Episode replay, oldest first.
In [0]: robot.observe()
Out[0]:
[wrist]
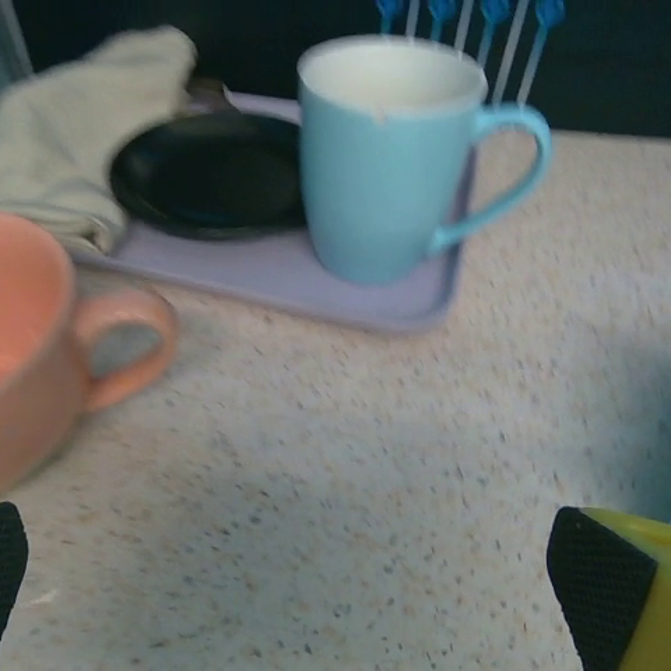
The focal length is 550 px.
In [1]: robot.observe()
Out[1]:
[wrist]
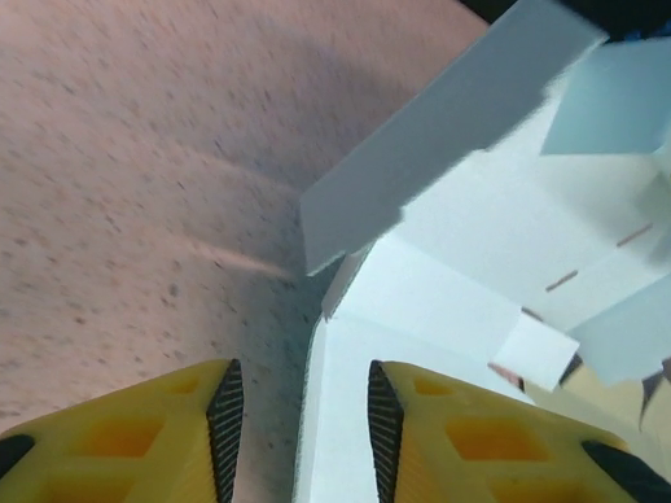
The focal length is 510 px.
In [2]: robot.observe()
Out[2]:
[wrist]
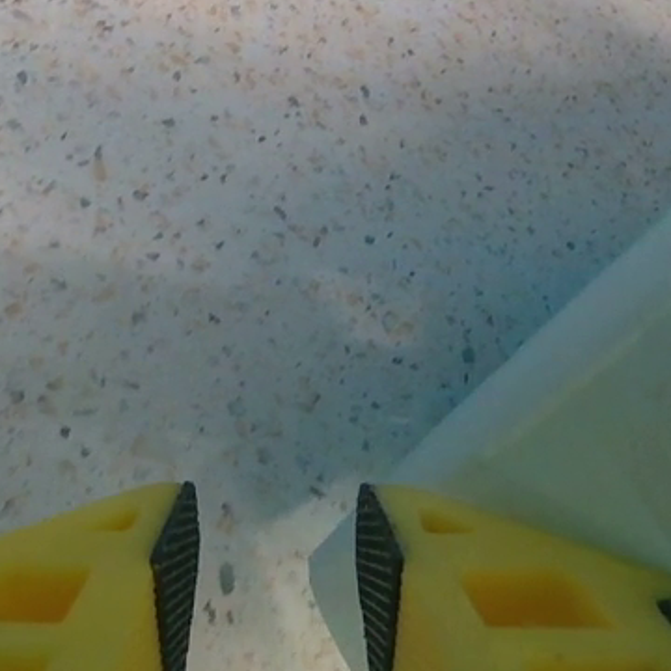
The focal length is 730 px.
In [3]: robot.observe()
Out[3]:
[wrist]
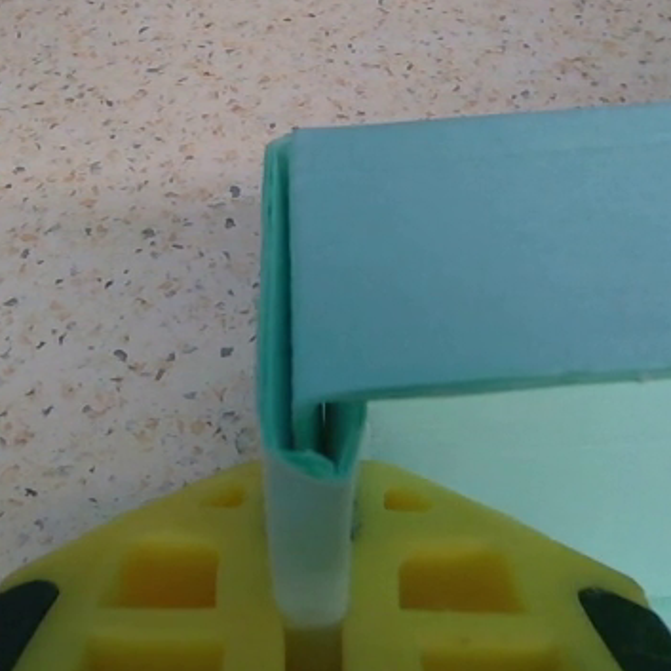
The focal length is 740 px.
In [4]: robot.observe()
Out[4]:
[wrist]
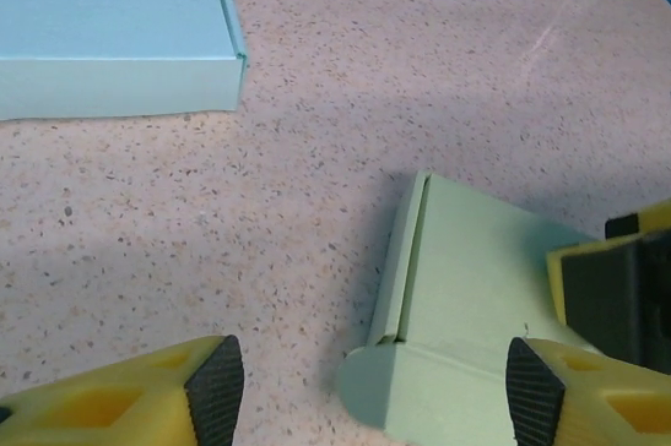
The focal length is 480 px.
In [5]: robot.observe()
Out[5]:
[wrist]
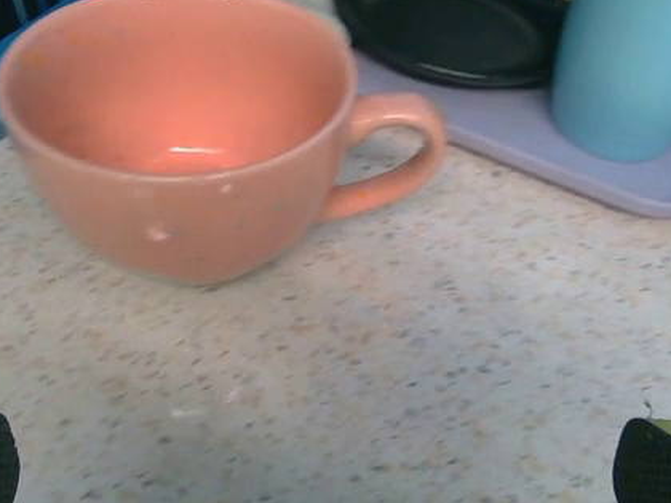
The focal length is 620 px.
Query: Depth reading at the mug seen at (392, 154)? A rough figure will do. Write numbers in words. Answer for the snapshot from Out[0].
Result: Twenty-three centimetres.
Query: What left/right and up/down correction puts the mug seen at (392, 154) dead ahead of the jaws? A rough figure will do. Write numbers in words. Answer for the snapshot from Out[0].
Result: Right: four centimetres, up: four centimetres.
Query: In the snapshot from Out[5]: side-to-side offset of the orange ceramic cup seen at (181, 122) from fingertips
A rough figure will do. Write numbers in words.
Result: Left: six centimetres.
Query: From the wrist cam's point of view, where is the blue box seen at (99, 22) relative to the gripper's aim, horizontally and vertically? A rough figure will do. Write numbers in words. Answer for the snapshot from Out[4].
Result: Left: fifteen centimetres, up: four centimetres.
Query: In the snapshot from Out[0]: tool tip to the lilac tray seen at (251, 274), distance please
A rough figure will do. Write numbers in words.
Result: Twenty-three centimetres.
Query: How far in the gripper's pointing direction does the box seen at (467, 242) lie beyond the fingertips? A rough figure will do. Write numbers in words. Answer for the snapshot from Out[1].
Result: Fourteen centimetres.
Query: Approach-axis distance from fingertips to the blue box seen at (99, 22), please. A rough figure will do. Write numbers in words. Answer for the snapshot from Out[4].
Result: Nineteen centimetres.
